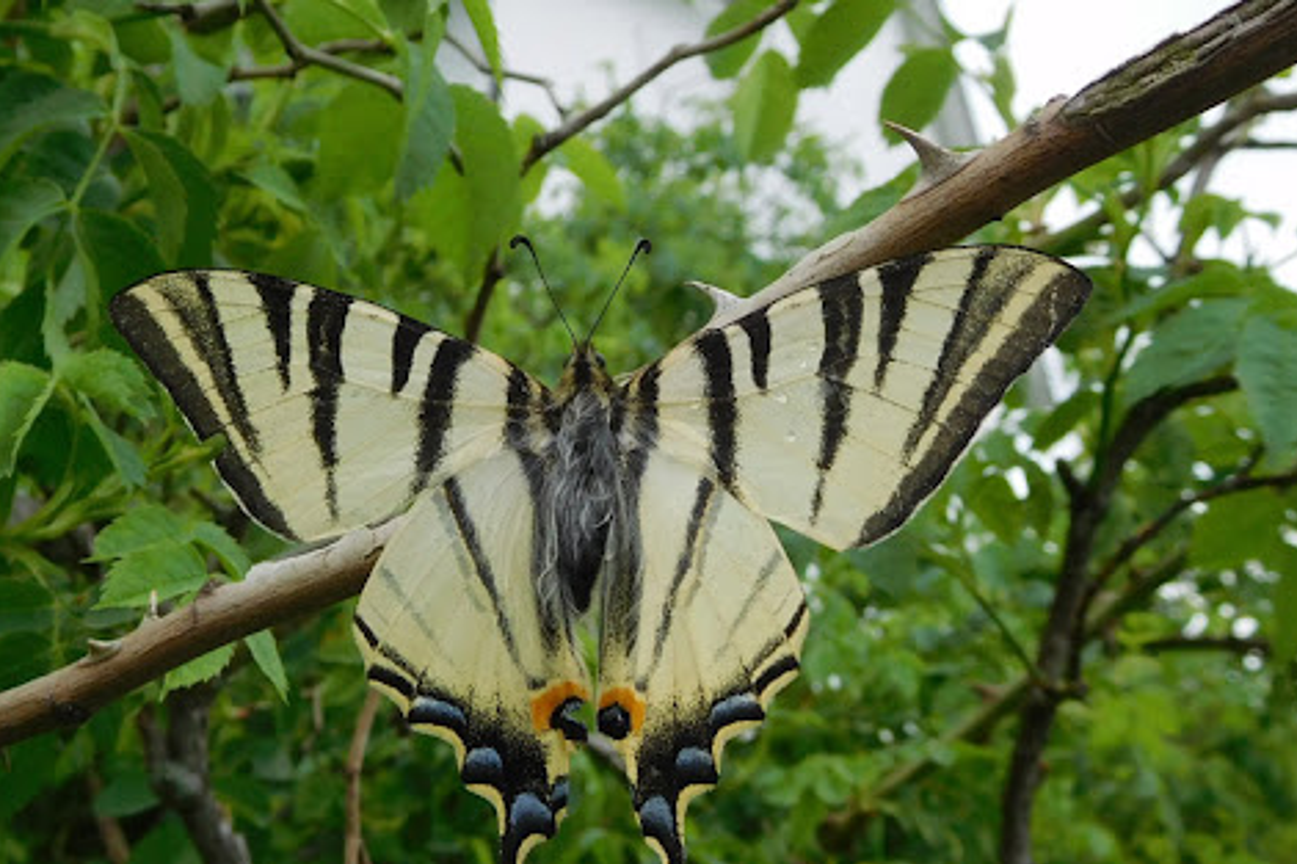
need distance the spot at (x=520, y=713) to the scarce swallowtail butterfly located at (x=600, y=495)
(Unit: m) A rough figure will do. around 0.02m
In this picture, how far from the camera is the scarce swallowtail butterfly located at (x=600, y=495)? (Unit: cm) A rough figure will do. around 15cm
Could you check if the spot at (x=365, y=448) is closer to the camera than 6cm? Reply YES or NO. NO
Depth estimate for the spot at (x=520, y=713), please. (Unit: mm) around 151mm
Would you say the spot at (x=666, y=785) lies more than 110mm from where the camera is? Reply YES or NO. YES
